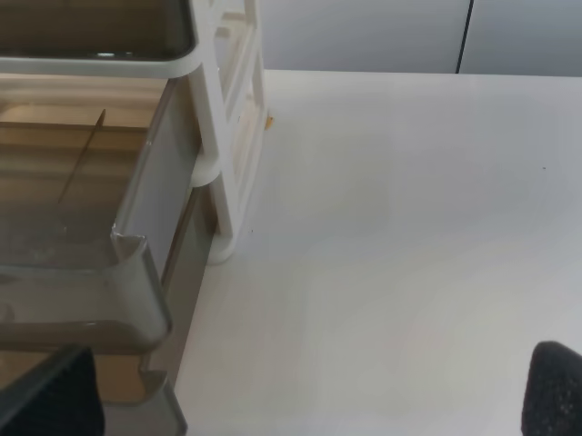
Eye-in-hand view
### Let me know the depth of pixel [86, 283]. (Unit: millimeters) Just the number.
239

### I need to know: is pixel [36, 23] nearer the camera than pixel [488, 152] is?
yep

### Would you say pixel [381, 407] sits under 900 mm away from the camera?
yep

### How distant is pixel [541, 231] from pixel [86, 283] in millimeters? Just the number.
369

